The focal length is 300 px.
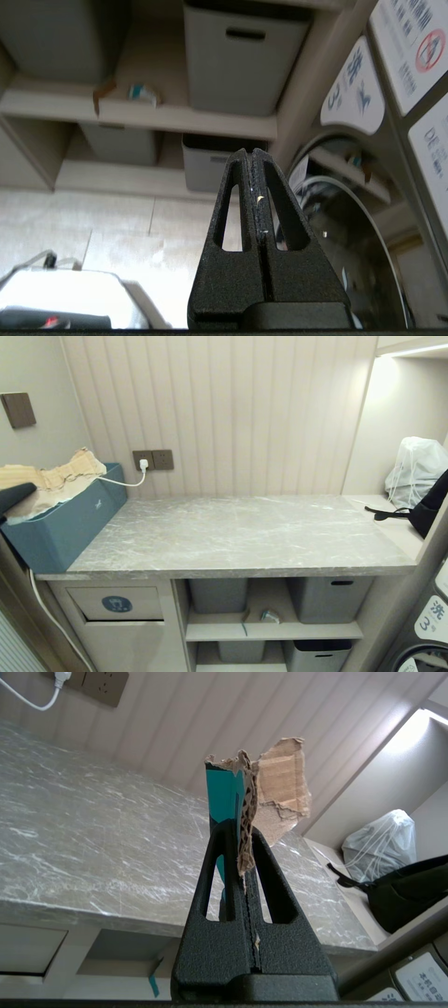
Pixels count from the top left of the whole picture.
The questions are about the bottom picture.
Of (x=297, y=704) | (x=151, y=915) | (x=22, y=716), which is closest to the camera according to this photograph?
(x=151, y=915)

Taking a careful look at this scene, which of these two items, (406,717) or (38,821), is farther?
(406,717)

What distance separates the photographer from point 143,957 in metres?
0.858

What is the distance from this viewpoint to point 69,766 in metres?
0.667

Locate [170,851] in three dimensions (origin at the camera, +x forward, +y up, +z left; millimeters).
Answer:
(650, -25, 116)

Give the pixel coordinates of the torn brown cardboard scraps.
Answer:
[279, 784]

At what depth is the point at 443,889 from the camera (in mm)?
829

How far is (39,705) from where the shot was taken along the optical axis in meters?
0.653

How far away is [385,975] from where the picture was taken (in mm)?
798

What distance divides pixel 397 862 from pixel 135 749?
94.5 cm

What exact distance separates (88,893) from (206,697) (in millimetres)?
551

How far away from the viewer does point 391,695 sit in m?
0.905

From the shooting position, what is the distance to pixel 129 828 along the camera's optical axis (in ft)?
2.061

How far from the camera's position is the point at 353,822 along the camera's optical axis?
1.207 meters

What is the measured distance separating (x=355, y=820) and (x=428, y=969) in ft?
2.021

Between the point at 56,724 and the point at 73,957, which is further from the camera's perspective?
the point at 56,724

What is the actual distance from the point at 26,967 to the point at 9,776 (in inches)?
14.47

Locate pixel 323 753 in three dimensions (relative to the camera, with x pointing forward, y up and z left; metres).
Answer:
(0.968, 0.274, -0.312)
